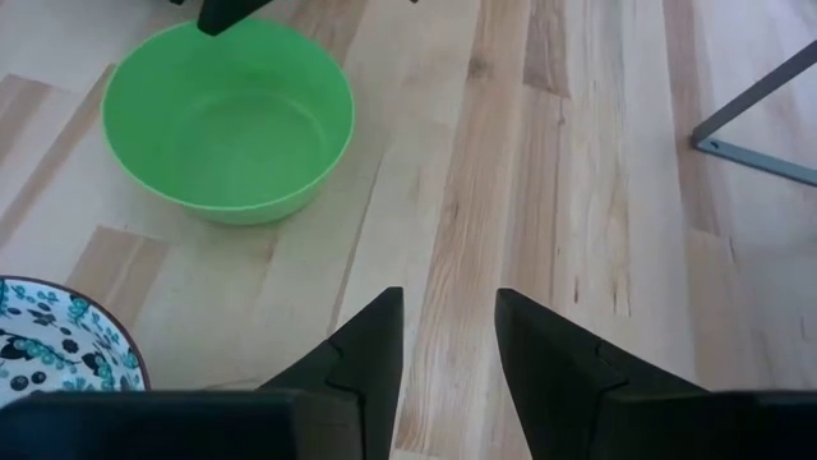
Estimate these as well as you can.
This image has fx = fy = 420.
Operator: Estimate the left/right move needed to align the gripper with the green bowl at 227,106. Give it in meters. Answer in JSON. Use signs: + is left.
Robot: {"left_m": 0.124}
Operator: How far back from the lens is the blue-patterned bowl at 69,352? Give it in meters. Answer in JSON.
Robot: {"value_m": 0.173}
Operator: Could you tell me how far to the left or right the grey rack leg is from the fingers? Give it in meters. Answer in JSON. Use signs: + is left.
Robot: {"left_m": -0.227}
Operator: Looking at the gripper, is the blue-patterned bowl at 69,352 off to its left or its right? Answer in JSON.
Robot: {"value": "left"}
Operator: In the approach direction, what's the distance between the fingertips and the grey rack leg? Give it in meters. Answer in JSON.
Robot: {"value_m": 0.235}
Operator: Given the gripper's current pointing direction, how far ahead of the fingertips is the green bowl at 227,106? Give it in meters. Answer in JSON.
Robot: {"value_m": 0.169}
